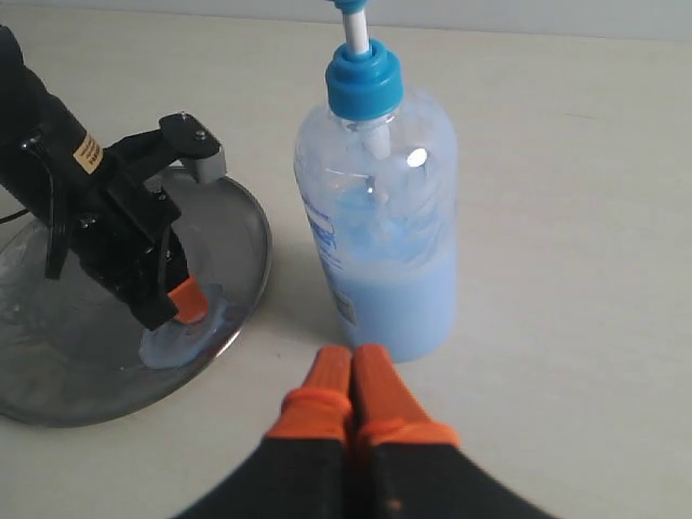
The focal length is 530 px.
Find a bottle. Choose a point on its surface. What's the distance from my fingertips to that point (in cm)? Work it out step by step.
Where the fingertips would meet: at (351, 388), depth ≈ 12.0 cm
Bottle: at (375, 150), depth ≈ 24.9 cm
Forward = object depth − fingertip depth = 24.9 − 12.0 = 12.9 cm
Right of the fingertips ≈ 1.3 cm
Down from the fingertips ≈ -7.5 cm
Straight-line distance = √(forward² + right² + down²) = √(12.9² + 1.3² + (-7.5)²) = 15.0 cm
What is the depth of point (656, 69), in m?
0.538
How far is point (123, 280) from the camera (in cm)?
35.0
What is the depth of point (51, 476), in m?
0.370
